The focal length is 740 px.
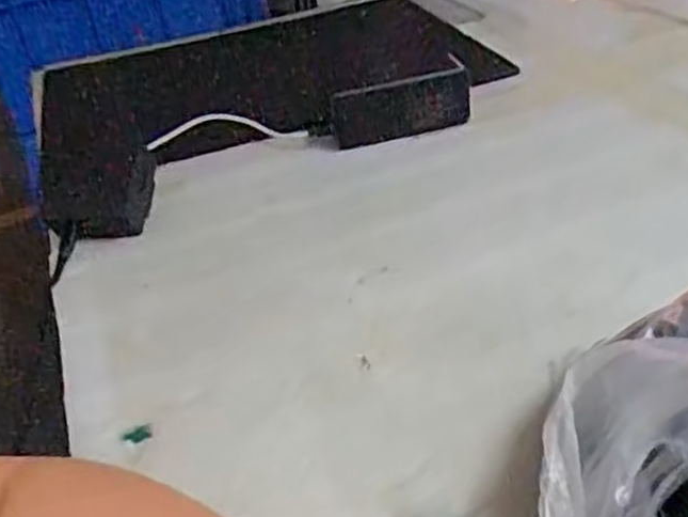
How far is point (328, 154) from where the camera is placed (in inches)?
27.33

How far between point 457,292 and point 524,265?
0.182 ft

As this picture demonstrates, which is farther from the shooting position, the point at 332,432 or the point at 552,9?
the point at 552,9

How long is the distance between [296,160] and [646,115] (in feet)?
1.081

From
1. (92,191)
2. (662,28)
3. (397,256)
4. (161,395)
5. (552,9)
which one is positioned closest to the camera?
(161,395)

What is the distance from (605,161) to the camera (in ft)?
2.079

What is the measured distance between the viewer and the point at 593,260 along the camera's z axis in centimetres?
53.2

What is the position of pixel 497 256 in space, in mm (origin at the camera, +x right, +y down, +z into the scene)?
(113, -1, 540)

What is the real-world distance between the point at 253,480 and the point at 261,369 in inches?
3.60

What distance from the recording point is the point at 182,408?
448mm

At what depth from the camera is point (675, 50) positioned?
2.607 feet

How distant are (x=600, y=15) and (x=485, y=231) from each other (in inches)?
19.50

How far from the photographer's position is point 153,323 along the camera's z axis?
1.742 feet

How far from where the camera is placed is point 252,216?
0.628m

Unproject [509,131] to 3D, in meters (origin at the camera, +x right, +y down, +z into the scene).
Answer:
(0.156, -0.119, 0.703)

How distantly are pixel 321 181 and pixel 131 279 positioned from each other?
0.186 m

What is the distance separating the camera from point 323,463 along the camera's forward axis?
15.33 inches

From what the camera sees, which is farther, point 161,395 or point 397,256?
point 397,256

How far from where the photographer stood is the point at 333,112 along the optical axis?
0.691 metres

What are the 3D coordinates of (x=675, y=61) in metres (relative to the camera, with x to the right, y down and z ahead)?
(0.347, -0.206, 0.771)

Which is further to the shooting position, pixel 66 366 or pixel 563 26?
pixel 563 26

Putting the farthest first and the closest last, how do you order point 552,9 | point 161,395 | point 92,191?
point 552,9 → point 92,191 → point 161,395

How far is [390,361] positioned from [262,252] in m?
0.167
